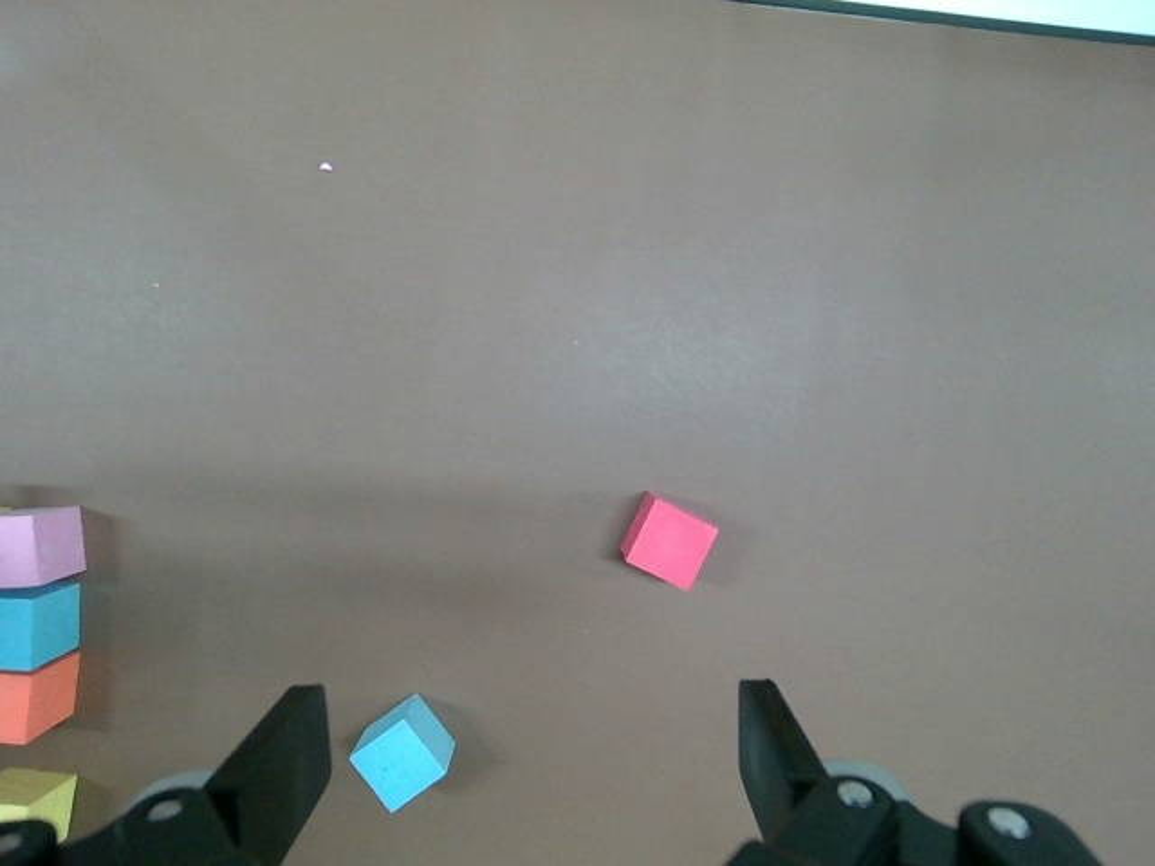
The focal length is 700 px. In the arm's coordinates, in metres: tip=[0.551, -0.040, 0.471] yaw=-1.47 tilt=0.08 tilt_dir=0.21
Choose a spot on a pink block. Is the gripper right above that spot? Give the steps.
Pink block: at (668, 542)
Going straight down, the gripper lands at: (569, 483)
Offset right in the picture ≈ 0.082 m
Offset up in the picture ≈ -0.044 m
Picture right, in the arm's axes = (cos(yaw), sin(yaw)) = (cos(-1.47), sin(-1.47)) = (0.101, -0.995)
Picture up, in the arm's axes = (-sin(yaw), cos(yaw)) = (0.995, 0.101)
Move = offset right * picture right + offset up * picture up = 0.082 * (0.101, -0.995) + (-0.044) * (0.995, 0.101) = (-0.035, -0.086) m
New position = tip + move = (0.551, -0.040) + (-0.035, -0.086) = (0.516, -0.126) m
Length of the move = sqrt((-0.035)^2 + (-0.086)^2) = 0.093 m
Lined up (within 0.02 m)? 0.093 >= 0.02, so no
